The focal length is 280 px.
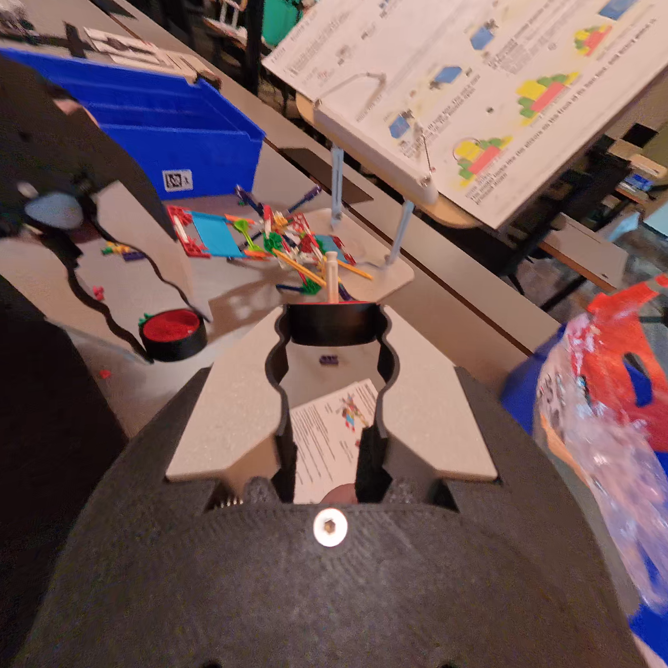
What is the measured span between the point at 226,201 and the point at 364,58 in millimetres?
287

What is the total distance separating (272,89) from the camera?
97.94 inches

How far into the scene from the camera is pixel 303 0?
2.871m

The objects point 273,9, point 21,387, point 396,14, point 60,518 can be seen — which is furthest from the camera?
point 273,9

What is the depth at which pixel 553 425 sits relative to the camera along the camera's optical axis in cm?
27.1

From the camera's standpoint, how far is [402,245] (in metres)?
0.571

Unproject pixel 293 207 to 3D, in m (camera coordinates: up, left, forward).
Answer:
(0.169, 0.054, 0.375)

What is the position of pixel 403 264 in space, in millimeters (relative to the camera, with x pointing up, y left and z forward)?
(130, -129, 521)

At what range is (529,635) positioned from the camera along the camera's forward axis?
3.9 centimetres

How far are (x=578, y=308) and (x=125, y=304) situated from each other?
345.0 cm

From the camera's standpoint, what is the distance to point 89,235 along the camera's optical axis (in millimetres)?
193

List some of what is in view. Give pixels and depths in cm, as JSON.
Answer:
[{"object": "leaflet", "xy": [325, 434], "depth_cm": 26.7}, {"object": "white peg", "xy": [331, 276], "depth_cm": 14.4}]

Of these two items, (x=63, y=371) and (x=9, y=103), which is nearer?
(x=9, y=103)

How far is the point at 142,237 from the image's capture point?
17.1cm

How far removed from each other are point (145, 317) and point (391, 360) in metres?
0.302

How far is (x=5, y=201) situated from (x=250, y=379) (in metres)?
0.157

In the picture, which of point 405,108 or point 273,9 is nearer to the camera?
point 405,108

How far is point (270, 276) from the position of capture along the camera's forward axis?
0.402m
